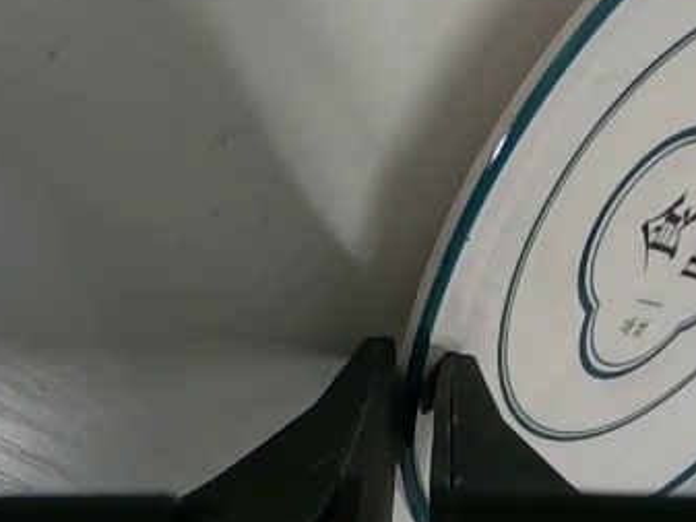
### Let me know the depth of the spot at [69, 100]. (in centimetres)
Approximately 10.1 cm.

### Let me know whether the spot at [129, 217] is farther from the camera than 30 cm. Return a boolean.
False

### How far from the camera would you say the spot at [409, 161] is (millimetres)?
Approximately 134 mm.

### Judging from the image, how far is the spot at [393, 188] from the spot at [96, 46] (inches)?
Approximately 2.1 in.

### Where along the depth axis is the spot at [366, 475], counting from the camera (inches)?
Approximately 3.5 in.

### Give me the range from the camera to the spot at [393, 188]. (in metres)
Approximately 0.135 m.

